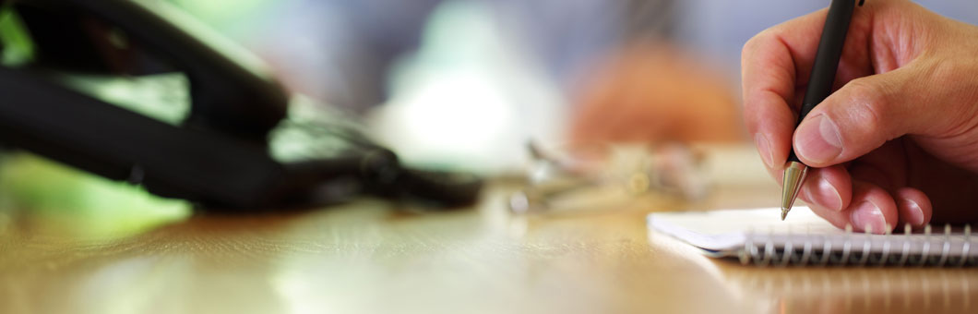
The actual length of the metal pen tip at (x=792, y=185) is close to 2.2 centimeters.
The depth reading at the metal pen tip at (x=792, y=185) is 31.3 centimeters.
